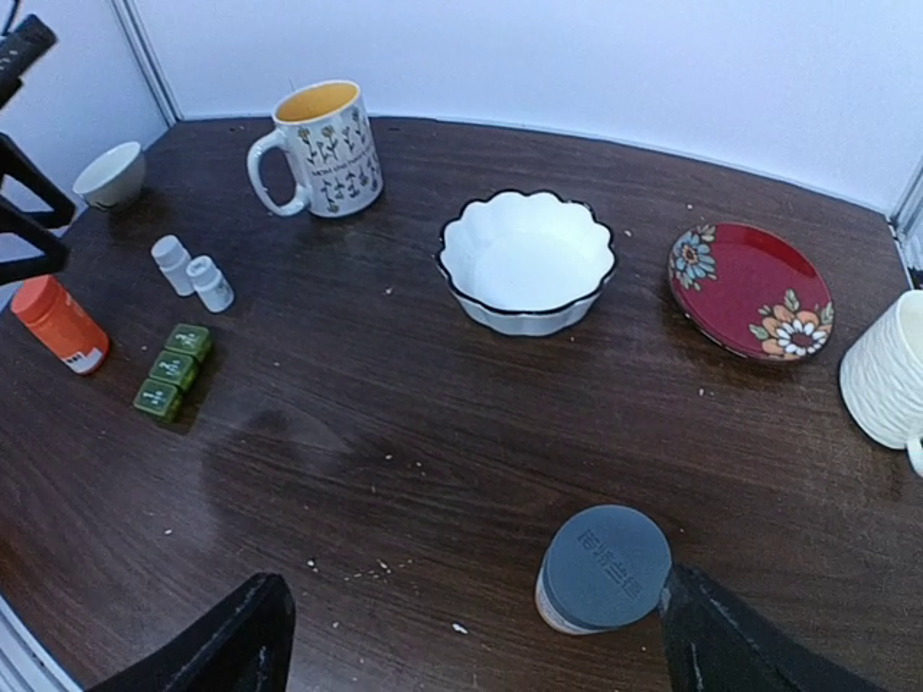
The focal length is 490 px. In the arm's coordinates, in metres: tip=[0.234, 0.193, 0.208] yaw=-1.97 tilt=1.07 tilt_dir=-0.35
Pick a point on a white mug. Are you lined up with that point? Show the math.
White mug: pixel (322, 133)
Going straight down, the gripper lands at: (510, 642)
Gap right in the image: about -0.137 m
Gap up in the image: about 0.378 m
Image right, in the arm's axes = (cos(yaw), sin(yaw)) = (cos(-1.97), sin(-1.97)) = (-0.389, -0.921)
Image up, in the arm's axes = (-sin(yaw), cos(yaw)) = (0.921, -0.389)
Move = gap right * image right + gap up * image up = -0.137 * (-0.389, -0.921) + 0.378 * (0.921, -0.389) = (0.401, -0.021) m
New position = tip + move = (0.234, 0.193) + (0.401, -0.021) = (0.635, 0.172) m
Distance to move = sqrt(0.401^2 + (-0.021)^2) = 0.402 m
Lined up (within 0.02 m)? 0.402 >= 0.02, so no
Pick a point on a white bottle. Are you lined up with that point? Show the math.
White bottle: pixel (206, 277)
Going straight down, the gripper lands at: (510, 642)
Gap right in the image: about -0.249 m
Gap up in the image: about 0.276 m
Image right, in the arm's axes = (cos(yaw), sin(yaw)) = (cos(-1.97), sin(-1.97)) = (-0.389, -0.921)
Image up, in the arm's axes = (-sin(yaw), cos(yaw)) = (0.921, -0.389)
Move = gap right * image right + gap up * image up = -0.249 * (-0.389, -0.921) + 0.276 * (0.921, -0.389) = (0.351, 0.122) m
New position = tip + move = (0.234, 0.193) + (0.351, 0.122) = (0.585, 0.315) m
Distance to move = sqrt(0.351^2 + 0.122^2) = 0.372 m
Lined up (within 0.02 m)? 0.372 >= 0.02, so no
